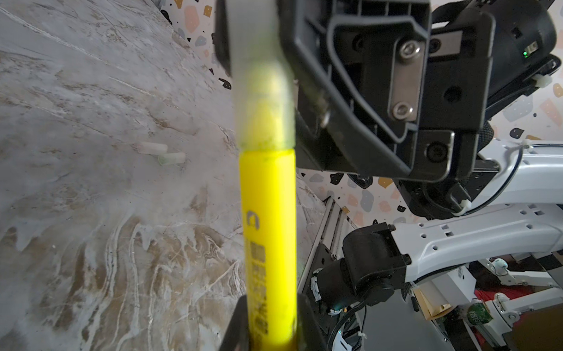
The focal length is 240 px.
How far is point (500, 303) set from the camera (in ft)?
3.29

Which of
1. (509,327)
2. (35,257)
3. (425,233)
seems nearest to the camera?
(35,257)

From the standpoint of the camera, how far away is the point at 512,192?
0.800ft

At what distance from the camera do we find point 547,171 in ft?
0.78

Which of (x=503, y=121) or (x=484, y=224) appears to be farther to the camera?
(x=503, y=121)

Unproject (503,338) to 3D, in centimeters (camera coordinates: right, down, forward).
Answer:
(91.5, 62.7, 99.5)

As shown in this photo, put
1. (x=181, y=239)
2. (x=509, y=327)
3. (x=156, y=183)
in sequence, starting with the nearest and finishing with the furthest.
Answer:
(x=181, y=239) → (x=156, y=183) → (x=509, y=327)

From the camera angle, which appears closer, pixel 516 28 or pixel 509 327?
pixel 516 28

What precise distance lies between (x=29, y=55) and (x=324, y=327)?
1.694ft

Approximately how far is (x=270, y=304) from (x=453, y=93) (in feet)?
0.35

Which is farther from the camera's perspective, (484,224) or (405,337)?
(405,337)

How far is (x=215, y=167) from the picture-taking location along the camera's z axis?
411 millimetres

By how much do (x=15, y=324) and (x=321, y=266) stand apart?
39.0 cm

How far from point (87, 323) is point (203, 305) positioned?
0.342 feet

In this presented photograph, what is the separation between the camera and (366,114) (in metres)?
0.08

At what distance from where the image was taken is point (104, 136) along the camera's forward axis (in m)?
0.30

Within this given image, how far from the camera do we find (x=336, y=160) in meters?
0.12

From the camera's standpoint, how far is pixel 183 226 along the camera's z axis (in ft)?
0.99

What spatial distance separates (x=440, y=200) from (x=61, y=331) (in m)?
0.32

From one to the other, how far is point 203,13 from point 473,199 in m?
0.73

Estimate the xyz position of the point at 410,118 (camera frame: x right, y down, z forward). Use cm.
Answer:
(5.1, -2.1, 9.6)

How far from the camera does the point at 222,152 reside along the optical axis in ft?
1.49

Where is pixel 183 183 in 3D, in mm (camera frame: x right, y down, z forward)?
(-141, 12, 341)
